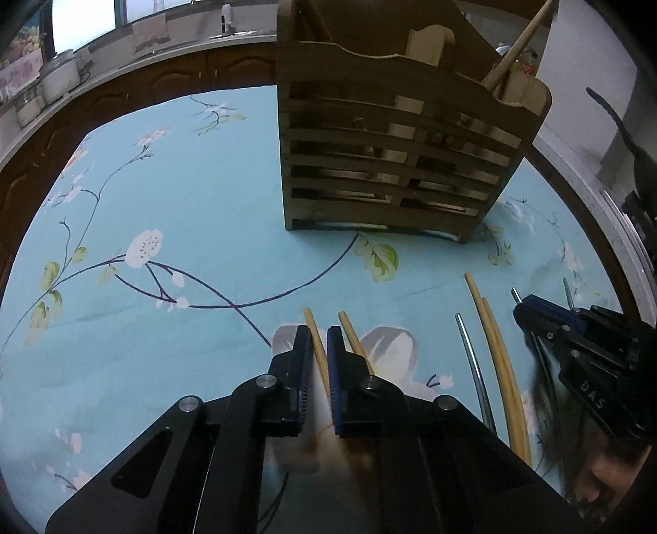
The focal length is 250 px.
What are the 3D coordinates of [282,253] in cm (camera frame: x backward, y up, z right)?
(-15.5, 1.0, -2.1)

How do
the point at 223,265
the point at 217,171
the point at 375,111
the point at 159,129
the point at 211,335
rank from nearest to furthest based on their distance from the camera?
1. the point at 375,111
2. the point at 211,335
3. the point at 223,265
4. the point at 217,171
5. the point at 159,129

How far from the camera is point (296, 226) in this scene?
167 millimetres

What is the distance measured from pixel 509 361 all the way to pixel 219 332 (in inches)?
7.08

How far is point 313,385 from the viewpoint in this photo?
0.114 metres

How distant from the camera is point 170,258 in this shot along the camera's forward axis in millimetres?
146

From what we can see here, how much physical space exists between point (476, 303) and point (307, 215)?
0.128 metres

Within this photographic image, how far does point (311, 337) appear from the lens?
0.125 metres

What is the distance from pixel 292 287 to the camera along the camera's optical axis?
143mm

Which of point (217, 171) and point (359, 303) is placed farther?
point (217, 171)

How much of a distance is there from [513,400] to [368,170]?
0.550 feet

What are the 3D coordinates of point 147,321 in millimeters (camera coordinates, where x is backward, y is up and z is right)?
(-122, -30, -98)

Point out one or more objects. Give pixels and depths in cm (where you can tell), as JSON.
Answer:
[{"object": "metal chopstick", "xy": [472, 357], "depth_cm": 12.5}, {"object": "blue floral tablecloth", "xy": [173, 197], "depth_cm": 17.7}, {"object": "wooden chopstick", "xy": [309, 318], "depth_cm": 13.3}, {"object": "rice cooker", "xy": [60, 76]}, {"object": "slatted wooden utensil holder", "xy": [394, 156], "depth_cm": 12.1}]

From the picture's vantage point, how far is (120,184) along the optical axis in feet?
0.611

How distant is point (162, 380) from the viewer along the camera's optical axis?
105mm

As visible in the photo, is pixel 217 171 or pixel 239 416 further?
pixel 217 171

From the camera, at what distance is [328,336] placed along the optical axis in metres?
0.118

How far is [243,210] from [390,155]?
106 millimetres
